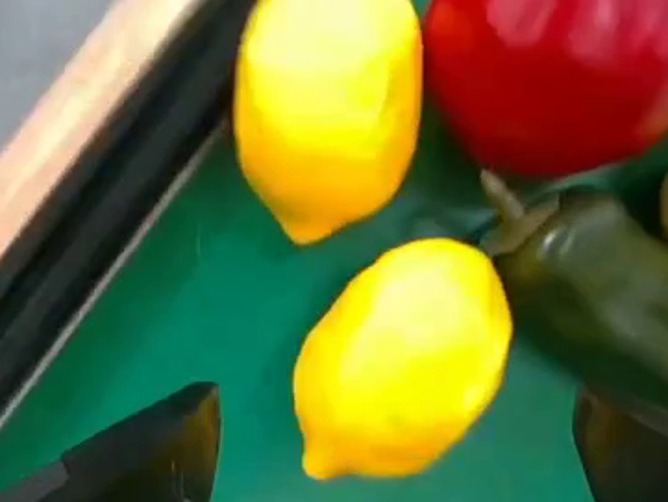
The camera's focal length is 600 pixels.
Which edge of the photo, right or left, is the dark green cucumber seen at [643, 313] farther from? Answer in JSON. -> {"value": "left"}
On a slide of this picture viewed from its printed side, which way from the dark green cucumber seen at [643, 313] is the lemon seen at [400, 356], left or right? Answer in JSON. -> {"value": "left"}
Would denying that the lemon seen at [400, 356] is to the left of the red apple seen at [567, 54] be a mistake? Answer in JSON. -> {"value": "yes"}
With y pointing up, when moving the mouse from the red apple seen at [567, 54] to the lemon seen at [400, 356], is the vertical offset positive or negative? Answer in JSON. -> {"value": "negative"}
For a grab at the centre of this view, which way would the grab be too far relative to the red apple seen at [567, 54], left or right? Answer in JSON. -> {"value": "left"}
